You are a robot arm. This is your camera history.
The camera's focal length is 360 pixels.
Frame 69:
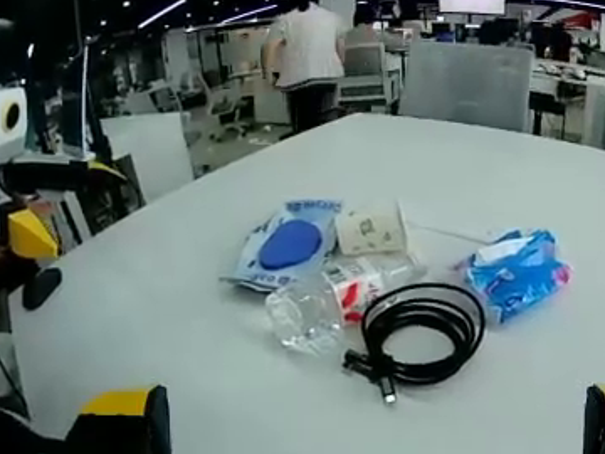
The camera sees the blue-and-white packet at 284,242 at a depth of 19.6 inches.
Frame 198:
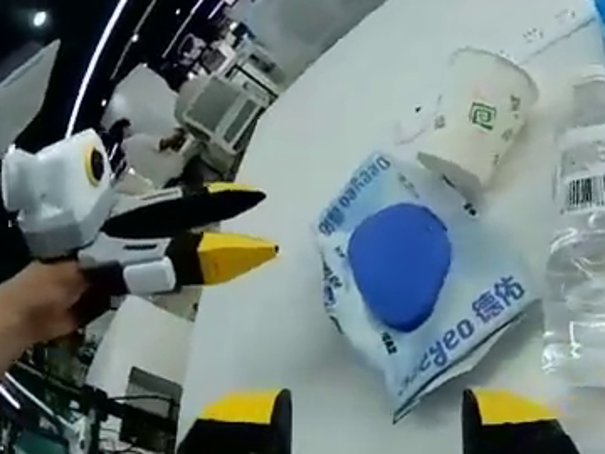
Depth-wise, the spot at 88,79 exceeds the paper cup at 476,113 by 152.3 inches.
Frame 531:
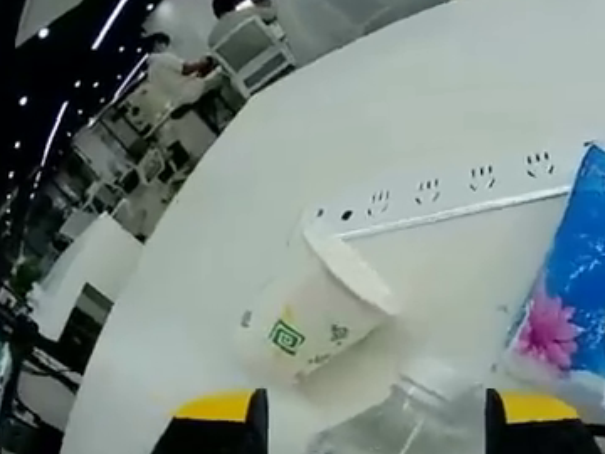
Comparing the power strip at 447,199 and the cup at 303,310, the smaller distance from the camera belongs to the cup.
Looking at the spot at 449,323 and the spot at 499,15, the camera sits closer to the spot at 449,323.
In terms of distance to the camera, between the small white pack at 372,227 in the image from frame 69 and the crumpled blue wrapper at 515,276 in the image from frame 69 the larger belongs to the small white pack.
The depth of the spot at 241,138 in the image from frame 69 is 173.7 inches.
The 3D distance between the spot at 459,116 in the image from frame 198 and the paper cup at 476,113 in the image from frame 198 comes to 0.5 inches.
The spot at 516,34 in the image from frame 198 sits 11.3 inches from the camera.
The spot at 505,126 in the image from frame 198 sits 7.9 inches from the camera.
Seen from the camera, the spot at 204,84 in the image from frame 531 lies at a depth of 130.9 inches.
